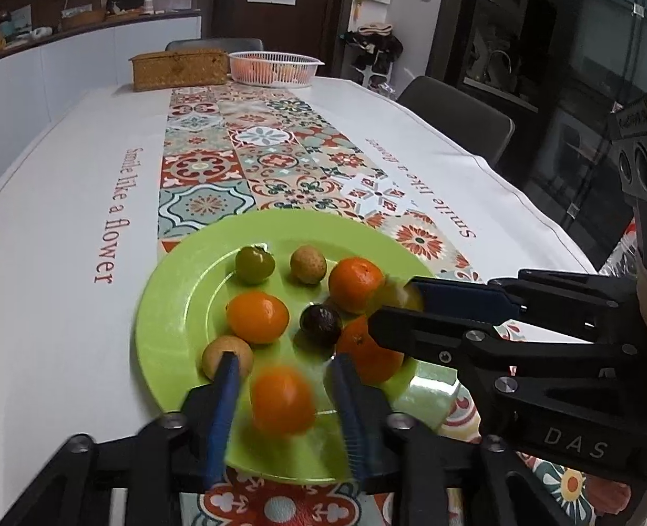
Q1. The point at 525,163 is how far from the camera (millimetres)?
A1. The point at 525,163 sits about 1251 mm away.

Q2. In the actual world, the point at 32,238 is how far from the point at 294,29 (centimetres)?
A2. Estimated: 225.5 cm.

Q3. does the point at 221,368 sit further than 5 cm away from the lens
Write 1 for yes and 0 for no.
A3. 1

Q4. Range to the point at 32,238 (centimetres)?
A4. Close to 22.7 cm.

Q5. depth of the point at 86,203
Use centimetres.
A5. 28.2 cm.

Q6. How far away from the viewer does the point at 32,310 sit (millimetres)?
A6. Estimated at 174 mm.

